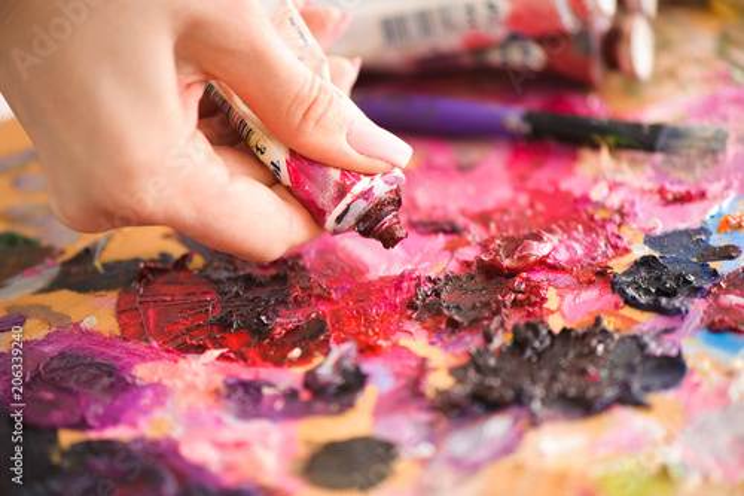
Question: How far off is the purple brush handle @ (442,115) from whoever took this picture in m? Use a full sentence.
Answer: The z-distance from the camera to the purple brush handle @ (442,115) is 0.358 m.

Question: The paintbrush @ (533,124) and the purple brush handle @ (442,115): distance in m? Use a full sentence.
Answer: The straight-line distance between the paintbrush @ (533,124) and the purple brush handle @ (442,115) is 0.031 m.

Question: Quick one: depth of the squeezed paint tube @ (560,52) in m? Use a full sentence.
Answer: The range from the camera to the squeezed paint tube @ (560,52) is 0.373 m.

